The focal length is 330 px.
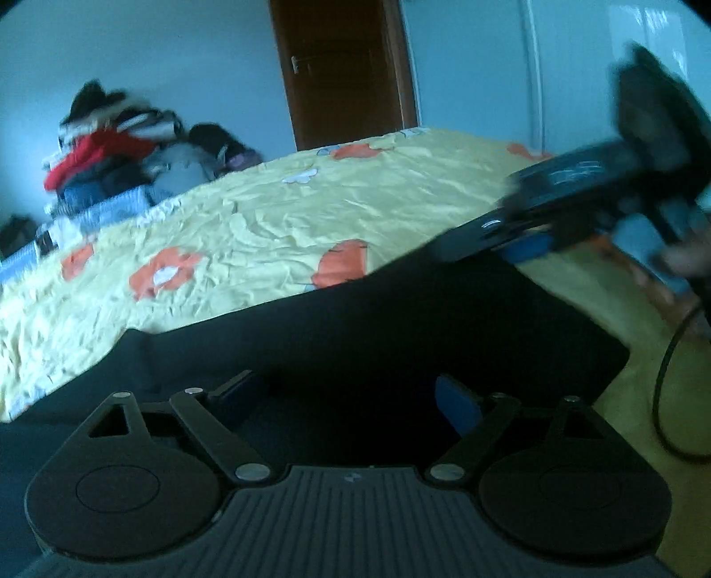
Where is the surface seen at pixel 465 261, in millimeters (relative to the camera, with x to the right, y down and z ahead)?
(75, -25, 214)

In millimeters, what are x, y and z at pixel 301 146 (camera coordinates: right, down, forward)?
(-387, -1102, 2205)

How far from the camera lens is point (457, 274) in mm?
207

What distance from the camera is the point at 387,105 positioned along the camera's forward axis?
2.159 metres

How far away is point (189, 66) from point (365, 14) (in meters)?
1.279

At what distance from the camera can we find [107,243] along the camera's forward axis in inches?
18.10

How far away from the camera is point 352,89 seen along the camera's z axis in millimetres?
2030

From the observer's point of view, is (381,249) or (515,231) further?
(381,249)

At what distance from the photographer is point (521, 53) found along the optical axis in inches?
25.77

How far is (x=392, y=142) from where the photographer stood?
0.580 meters

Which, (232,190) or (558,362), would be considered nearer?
(558,362)

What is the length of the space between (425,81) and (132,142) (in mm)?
1533

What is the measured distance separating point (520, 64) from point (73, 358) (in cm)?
113.4

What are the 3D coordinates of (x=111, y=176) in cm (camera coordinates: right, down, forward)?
(-123.5, -62.0, 126.6)

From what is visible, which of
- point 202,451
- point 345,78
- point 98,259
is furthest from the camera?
point 345,78

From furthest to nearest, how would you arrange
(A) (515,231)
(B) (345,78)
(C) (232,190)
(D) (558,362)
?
(B) (345,78), (C) (232,190), (A) (515,231), (D) (558,362)

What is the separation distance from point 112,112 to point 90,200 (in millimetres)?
630

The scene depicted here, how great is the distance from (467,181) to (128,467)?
1.392 ft

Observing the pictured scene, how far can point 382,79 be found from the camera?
2.039m

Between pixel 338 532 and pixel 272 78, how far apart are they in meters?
2.488

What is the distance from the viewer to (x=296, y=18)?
1628 millimetres

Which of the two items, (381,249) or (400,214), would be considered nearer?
(381,249)

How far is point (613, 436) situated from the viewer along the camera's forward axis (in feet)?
0.208
